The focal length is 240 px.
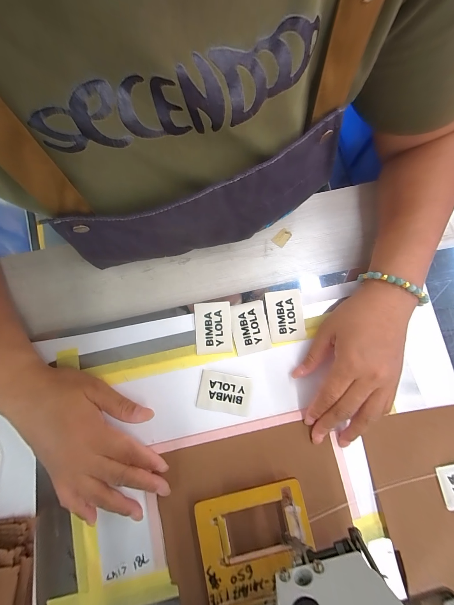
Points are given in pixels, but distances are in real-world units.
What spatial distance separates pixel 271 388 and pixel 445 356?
0.681ft

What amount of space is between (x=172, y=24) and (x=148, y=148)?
0.217ft

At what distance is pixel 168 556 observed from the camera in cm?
24.1

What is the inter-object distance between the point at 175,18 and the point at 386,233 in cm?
26.0

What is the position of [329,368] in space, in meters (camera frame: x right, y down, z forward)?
(0.104, 0.066, 0.240)

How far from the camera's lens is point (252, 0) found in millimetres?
127

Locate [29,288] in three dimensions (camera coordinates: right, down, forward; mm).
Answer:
(-245, -18, 296)

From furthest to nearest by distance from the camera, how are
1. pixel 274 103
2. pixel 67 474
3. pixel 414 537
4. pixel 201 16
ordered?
1. pixel 414 537
2. pixel 67 474
3. pixel 274 103
4. pixel 201 16

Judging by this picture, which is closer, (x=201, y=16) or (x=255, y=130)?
(x=201, y=16)

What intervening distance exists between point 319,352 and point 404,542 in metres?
0.212

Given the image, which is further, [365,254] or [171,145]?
[365,254]

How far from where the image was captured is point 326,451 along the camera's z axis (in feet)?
0.844

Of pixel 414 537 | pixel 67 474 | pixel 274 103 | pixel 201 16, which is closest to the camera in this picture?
pixel 201 16

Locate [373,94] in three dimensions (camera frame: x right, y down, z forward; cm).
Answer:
(13.6, -19.4, 22.2)

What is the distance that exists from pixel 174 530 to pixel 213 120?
370 mm

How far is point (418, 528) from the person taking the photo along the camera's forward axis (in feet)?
0.815

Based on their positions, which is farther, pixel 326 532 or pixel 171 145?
pixel 326 532

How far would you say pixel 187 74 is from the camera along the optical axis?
13.8cm

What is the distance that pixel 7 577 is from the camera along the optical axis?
20.6cm

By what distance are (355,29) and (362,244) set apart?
214 mm

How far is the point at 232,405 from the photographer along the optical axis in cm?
26.3

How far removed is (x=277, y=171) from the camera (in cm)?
19.3

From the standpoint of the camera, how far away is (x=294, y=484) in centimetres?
23.5
